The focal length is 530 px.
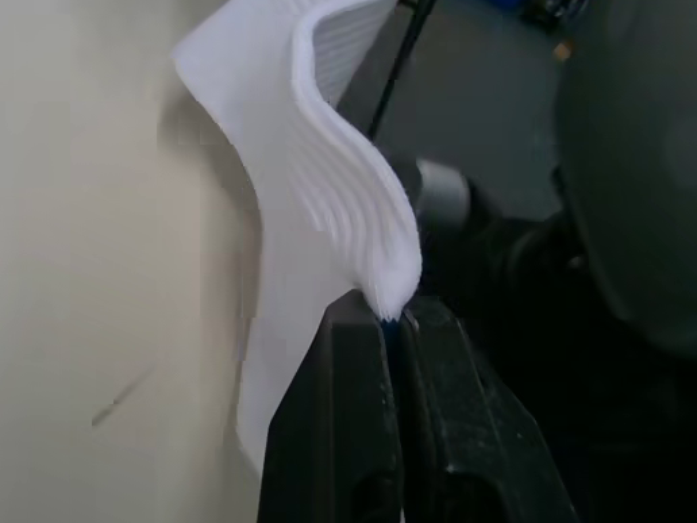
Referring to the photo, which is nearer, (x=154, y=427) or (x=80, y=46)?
(x=154, y=427)

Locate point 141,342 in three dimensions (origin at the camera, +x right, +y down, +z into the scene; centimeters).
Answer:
(-6.0, 2.4, 15.3)

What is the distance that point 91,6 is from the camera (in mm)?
222

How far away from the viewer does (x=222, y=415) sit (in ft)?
0.489

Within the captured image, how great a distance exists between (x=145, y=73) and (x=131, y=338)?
11.6cm

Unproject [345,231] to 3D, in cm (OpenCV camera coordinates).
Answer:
(-0.1, -0.5, 9.2)

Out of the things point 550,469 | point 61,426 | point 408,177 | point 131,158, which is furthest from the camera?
point 408,177

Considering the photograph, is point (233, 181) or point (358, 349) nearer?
point (358, 349)

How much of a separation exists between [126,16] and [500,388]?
0.232 m

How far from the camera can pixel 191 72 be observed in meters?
0.176

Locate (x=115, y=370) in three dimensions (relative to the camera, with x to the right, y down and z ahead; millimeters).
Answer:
(-65, 30, 146)

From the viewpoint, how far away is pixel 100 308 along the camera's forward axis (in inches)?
6.08

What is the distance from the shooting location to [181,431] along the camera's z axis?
0.143 metres

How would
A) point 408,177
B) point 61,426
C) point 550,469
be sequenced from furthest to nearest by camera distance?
point 408,177
point 61,426
point 550,469

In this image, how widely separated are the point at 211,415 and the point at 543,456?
0.107 m

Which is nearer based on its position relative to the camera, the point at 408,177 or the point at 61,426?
the point at 61,426

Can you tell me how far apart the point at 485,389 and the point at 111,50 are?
0.210m

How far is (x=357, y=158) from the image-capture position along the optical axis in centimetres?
9.0

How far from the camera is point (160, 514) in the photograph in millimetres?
131

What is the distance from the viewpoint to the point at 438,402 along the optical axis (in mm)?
64

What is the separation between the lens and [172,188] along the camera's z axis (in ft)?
0.609

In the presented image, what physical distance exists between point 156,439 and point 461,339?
0.333ft

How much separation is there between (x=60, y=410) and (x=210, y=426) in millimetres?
39
